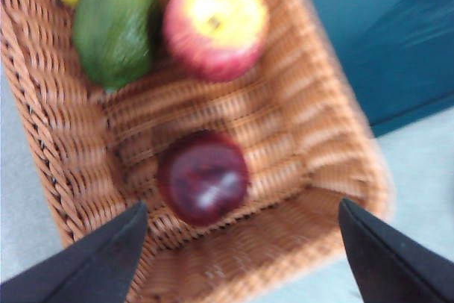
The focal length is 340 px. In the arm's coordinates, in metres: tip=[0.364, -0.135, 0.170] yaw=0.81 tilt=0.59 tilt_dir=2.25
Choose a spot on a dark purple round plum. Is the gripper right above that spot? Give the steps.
Dark purple round plum: pixel (203, 177)
Where the gripper would land: (234, 209)
Error right in the image: about -0.019 m
Error up in the image: about 0.019 m
Image right, in the arm's axes = (cos(yaw), sin(yaw)) = (cos(0.81), sin(0.81)) = (0.689, 0.724)
Image up, in the arm's axes = (-sin(yaw), cos(yaw)) = (-0.724, 0.689)
Move = error right * image right + error up * image up = -0.019 * (0.689, 0.724) + 0.019 * (-0.724, 0.689) = (-0.027, -0.001) m
New position = tip + move = (0.364, -0.135) + (-0.027, -0.001) = (0.337, -0.136) m
Length of the move = sqrt((-0.027)^2 + (-0.001)^2) = 0.027 m
Lined up (within 0.02 m)? 0.027 >= 0.02, so no
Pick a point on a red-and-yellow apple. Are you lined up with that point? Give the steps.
Red-and-yellow apple: pixel (215, 23)
Where the gripper would land: (234, 209)
Error right in the image: about -0.013 m
Error up in the image: about 0.113 m
Image right, in the arm's axes = (cos(yaw), sin(yaw)) = (cos(0.81), sin(0.81)) = (0.689, 0.724)
Image up, in the arm's axes = (-sin(yaw), cos(yaw)) = (-0.724, 0.689)
Move = error right * image right + error up * image up = -0.013 * (0.689, 0.724) + 0.113 * (-0.724, 0.689) = (-0.091, 0.068) m
New position = tip + move = (0.364, -0.135) + (-0.091, 0.068) = (0.273, -0.067) m
Length of the move = sqrt((-0.091)^2 + 0.068^2) = 0.114 m
Lined up (within 0.02 m)? 0.114 >= 0.02, so no
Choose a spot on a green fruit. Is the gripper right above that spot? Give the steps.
Green fruit: pixel (114, 27)
Where the gripper would land: (234, 209)
Error right in the image: about -0.076 m
Error up in the image: about 0.112 m
Image right, in the arm's axes = (cos(yaw), sin(yaw)) = (cos(0.81), sin(0.81)) = (0.689, 0.724)
Image up, in the arm's axes = (-sin(yaw), cos(yaw)) = (-0.724, 0.689)
Move = error right * image right + error up * image up = -0.076 * (0.689, 0.724) + 0.112 * (-0.724, 0.689) = (-0.133, 0.022) m
New position = tip + move = (0.364, -0.135) + (-0.133, 0.022) = (0.231, -0.113) m
Length of the move = sqrt((-0.133)^2 + 0.022^2) = 0.135 m
Lined up (within 0.02 m)? 0.135 >= 0.02, so no
